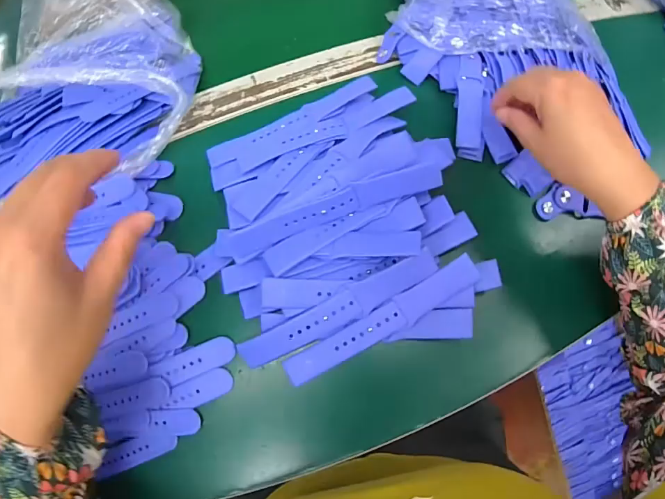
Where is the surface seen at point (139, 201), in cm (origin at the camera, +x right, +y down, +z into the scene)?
(-15.9, -3.6, 32.6)

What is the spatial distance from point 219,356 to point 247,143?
6.96 inches

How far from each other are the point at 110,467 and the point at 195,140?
295 millimetres

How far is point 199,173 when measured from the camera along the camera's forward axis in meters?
0.352

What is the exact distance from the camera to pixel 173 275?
1.060 feet

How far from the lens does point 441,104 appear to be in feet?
1.230

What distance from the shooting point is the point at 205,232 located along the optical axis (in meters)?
0.340

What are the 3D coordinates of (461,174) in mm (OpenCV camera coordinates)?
(138, -79, 437)

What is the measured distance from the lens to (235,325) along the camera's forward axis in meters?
0.324

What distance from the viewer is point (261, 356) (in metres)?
0.308

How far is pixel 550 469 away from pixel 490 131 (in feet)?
1.653

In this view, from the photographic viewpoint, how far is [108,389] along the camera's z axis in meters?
0.289

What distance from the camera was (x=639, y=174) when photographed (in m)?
0.216

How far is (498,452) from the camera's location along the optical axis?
436mm

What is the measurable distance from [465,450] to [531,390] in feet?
0.547

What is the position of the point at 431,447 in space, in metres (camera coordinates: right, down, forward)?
(0.101, 0.210, 0.408)
